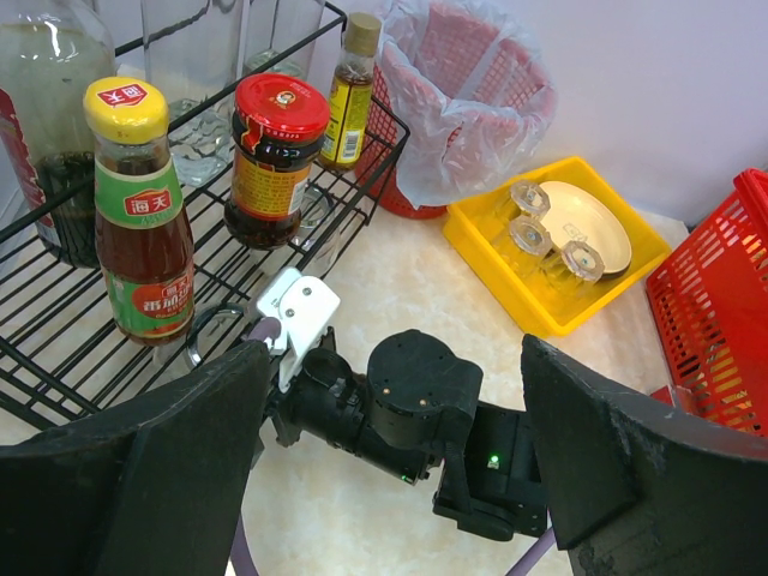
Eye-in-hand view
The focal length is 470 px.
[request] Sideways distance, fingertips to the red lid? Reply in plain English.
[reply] 7.9 cm to the left, approximately.
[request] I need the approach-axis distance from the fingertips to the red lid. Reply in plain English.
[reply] 21.8 cm ahead.
